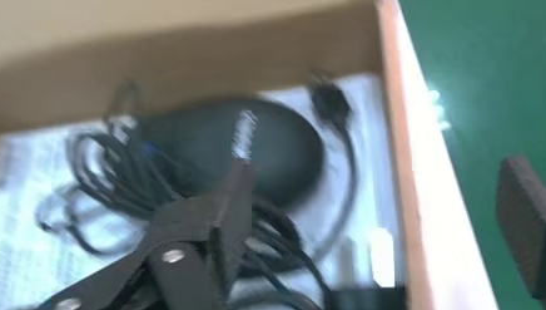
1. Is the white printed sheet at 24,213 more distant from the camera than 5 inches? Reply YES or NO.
YES.
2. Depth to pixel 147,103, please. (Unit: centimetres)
31 centimetres.
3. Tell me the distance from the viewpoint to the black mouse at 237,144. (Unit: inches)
10 inches.
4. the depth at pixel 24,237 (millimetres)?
294 millimetres.
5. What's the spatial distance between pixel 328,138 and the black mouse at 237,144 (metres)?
0.05 metres.
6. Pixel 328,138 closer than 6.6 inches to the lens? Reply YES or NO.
NO.
